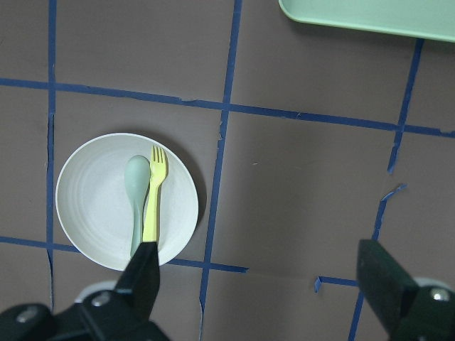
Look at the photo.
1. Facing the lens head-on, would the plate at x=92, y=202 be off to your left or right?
right
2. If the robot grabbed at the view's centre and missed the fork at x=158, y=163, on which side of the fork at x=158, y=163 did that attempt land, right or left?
right
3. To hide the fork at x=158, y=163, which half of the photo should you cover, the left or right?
left
